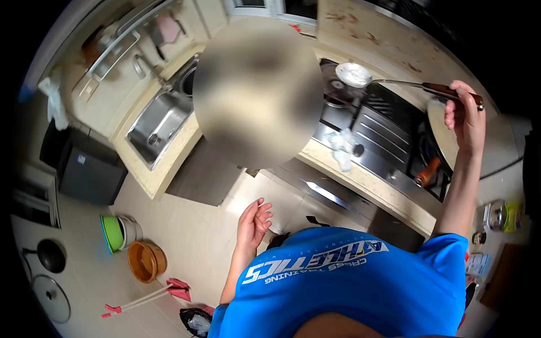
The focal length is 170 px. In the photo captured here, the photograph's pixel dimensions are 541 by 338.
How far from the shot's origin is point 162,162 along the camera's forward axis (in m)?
0.597

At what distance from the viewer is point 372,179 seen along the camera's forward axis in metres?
0.512

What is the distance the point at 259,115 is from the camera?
0.685 meters

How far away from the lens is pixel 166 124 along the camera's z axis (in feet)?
2.921

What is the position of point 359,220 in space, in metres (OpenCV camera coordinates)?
(0.689, 0.368, 1.230)

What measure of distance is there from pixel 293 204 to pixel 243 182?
1.409 feet

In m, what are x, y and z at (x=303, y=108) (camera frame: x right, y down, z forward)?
(0.125, -0.273, 0.675)

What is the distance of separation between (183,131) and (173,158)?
121 mm

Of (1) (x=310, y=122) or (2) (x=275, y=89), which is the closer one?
(2) (x=275, y=89)

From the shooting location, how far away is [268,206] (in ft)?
1.453

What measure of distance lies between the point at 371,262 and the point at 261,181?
126.9 centimetres

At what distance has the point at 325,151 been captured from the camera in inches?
21.55

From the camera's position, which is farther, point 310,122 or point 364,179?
point 310,122

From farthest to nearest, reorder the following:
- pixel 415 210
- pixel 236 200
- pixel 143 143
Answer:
1. pixel 236 200
2. pixel 143 143
3. pixel 415 210

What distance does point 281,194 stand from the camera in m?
1.401

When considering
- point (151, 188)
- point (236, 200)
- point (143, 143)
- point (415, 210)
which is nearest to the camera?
point (415, 210)

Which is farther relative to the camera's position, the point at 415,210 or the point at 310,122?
the point at 310,122

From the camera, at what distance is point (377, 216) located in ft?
3.649

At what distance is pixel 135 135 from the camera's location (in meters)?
0.743

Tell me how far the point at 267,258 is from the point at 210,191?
879mm

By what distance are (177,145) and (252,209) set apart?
17.01 inches

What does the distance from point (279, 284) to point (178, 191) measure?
687 mm

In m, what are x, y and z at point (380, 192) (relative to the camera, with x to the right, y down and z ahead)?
(0.360, 0.060, 0.500)
